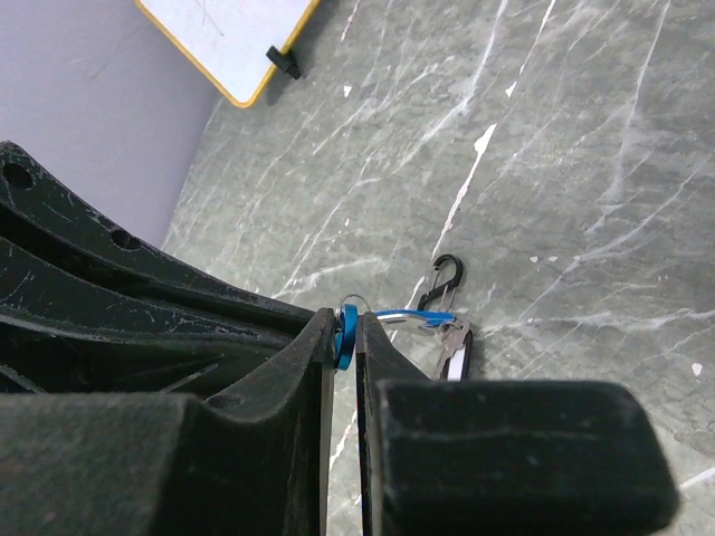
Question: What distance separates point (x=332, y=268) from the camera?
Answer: 384 mm

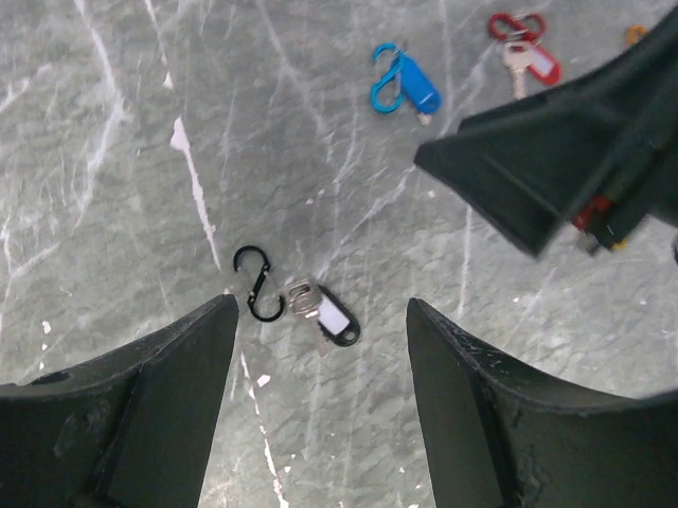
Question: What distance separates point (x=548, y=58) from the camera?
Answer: 347 mm

